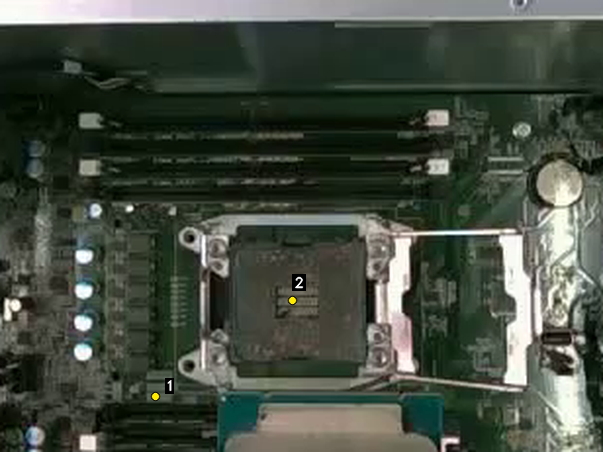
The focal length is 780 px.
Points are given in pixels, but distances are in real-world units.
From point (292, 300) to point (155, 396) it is 0.072 m.
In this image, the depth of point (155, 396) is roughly 0.339 m.
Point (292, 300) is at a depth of 0.338 m.
